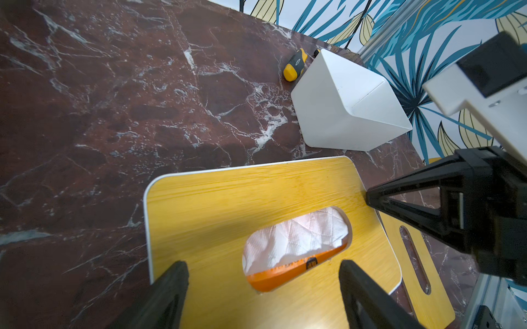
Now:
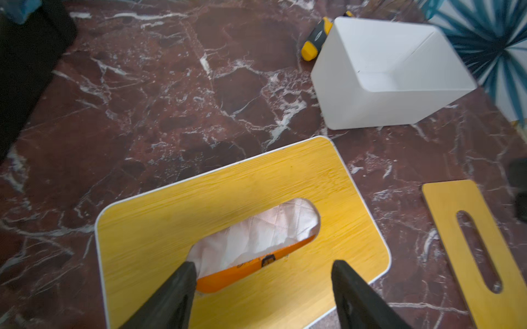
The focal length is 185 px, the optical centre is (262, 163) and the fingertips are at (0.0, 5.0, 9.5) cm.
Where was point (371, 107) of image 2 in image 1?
[349, 130]
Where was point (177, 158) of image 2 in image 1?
[151, 153]
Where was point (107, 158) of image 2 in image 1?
[46, 140]
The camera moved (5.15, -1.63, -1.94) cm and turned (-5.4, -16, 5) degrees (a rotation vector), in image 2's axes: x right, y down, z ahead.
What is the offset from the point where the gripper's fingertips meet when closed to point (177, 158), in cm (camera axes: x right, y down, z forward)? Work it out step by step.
Match in image 1: (151, 153)
Lens distortion: small
Corrected for the turn = (151, 153) rotated by (5.4, 16, -5) degrees = (211, 144)
Parallax in x = 211 − 177 = 34 px
Pixels from centre = 211 − 262 = -51 px
Depth = (focal length × move right − pixels from centre × move ahead) / parallax = (185 × 5.15 − (-51) × (-1.94)) / 34 = (952.75 − 98.94) / 34 = 853.81 / 34 = 25.1 cm
Right of the camera = (x − centre x) × depth / focal length = (177 − 262) × 25.1 / 185 = -11.5 cm
Down from the camera = (y − centre y) × depth / focal length = (158 − 163) × 25.1 / 185 = -0.7 cm
Offset = (right, down, depth) − fingertips = (-11.5, -0.7, 25.1) − (0.0, 5.0, 9.5) = (-11.5, -5.7, 15.6) cm
Between the fingers? no
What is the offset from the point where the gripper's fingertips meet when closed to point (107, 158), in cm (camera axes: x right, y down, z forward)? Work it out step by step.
Match in image 1: (46, 140)
Lens distortion: small
Corrected for the turn = (46, 140) rotated by (5.4, 16, -5) degrees = (137, 142)
Parallax in x = 137 − 107 = 30 px
Pixels from centre = 137 − 262 = -125 px
Depth = (focal length × move right − pixels from centre × move ahead) / parallax = (185 × 5.15 − (-125) × (-1.94)) / 30 = (952.75 − 242.5) / 30 = 710.25 / 30 = 23.7 cm
Right of the camera ≈ -20.0 cm
Down from the camera ≈ -0.7 cm
Offset = (right, down, depth) − fingertips = (-20.0, -0.7, 23.7) − (0.0, 5.0, 9.5) = (-20.0, -5.7, 14.2) cm
Between the fingers? no
